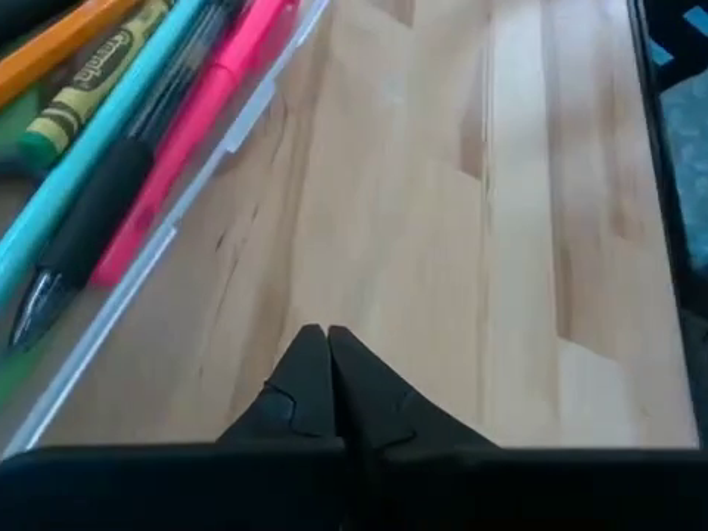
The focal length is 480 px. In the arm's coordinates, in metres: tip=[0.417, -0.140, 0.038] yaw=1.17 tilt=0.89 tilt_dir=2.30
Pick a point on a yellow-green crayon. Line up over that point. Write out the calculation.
Yellow-green crayon: pixel (114, 56)
Spot straight below the gripper: (252, 388)
Offset right in the picture ≈ -0.058 m
Offset up in the picture ≈ 0.090 m
Picture right, in the arm's axes = (cos(yaw), sin(yaw)) = (cos(1.17), sin(1.17)) = (0.390, 0.921)
Picture up, in the arm's axes = (-sin(yaw), cos(yaw)) = (-0.921, 0.390)
Move = offset right * picture right + offset up * picture up = -0.058 * (0.390, 0.921) + 0.090 * (-0.921, 0.390) = (-0.106, -0.018) m
Target = tip + move = (0.417, -0.140) + (-0.106, -0.018) = (0.311, -0.158) m
Distance to move = sqrt((-0.106)^2 + (-0.018)^2) = 0.108 m
Lined up to begin with (within 0.02 m)? 0.108 >= 0.02, so no
